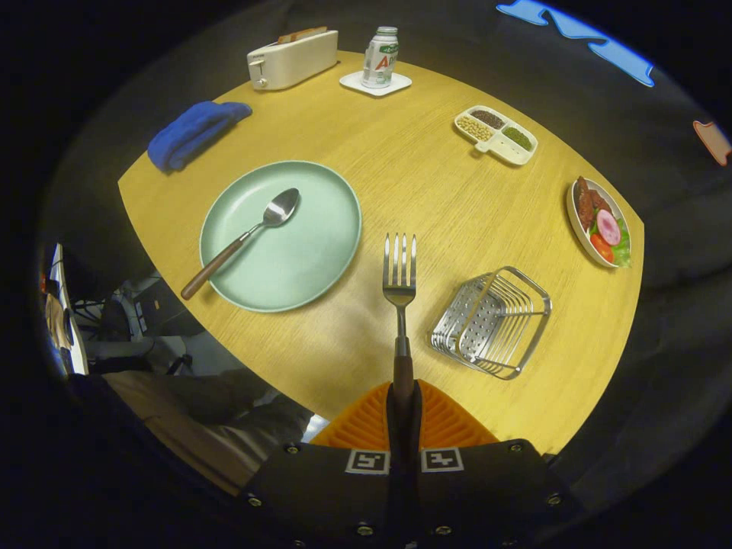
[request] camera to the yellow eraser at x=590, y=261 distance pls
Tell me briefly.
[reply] I can't find the yellow eraser in this picture.
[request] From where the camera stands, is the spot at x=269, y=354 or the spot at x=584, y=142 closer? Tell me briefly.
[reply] Pretty sure it's the spot at x=269, y=354.
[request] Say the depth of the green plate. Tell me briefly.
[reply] I'd estimate 12 inches.
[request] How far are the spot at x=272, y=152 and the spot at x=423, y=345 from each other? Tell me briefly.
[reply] About 16 inches, straight-line.
